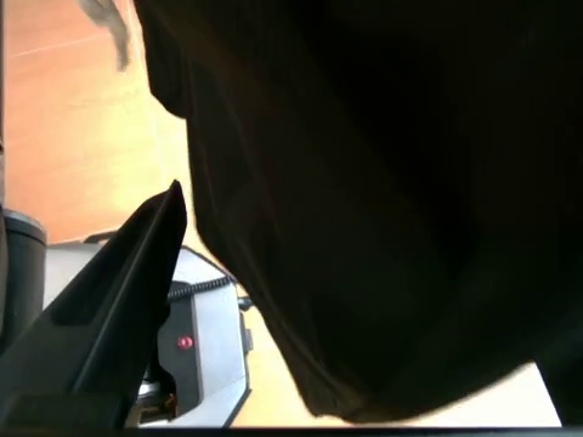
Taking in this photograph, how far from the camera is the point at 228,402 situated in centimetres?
82.3

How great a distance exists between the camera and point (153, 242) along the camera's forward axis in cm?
12.2

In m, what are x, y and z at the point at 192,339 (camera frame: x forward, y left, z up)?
(0.888, 0.222, -0.272)

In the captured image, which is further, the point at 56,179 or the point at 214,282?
the point at 56,179

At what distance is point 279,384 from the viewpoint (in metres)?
1.069

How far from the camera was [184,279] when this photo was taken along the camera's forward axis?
0.942 meters

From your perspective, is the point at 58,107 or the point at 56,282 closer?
the point at 56,282

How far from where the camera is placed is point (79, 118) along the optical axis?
54.53 inches

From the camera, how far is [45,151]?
133.8 centimetres

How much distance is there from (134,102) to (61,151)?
296 mm

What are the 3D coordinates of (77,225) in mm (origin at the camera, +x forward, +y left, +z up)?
(1242, 673, -21)

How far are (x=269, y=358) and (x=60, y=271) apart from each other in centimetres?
56.9

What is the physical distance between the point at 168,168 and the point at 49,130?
45.6 cm

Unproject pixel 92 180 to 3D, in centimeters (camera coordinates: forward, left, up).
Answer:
(129.8, 65.2, 12.6)

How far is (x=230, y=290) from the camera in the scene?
926 millimetres

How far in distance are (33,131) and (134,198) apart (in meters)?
0.466

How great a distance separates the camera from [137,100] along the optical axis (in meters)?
1.413

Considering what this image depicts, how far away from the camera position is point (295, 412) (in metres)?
1.038

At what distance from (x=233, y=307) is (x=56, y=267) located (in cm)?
39.5

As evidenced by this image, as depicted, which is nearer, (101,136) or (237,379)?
(237,379)

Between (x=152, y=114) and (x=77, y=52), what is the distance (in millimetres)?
433
